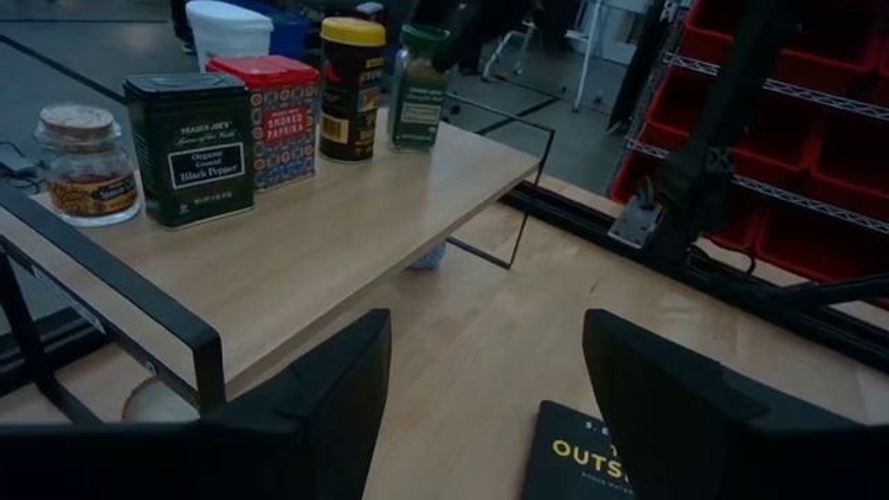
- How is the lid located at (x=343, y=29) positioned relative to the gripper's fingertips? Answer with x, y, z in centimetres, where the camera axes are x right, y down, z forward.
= (-8.9, -18.9, 22.8)
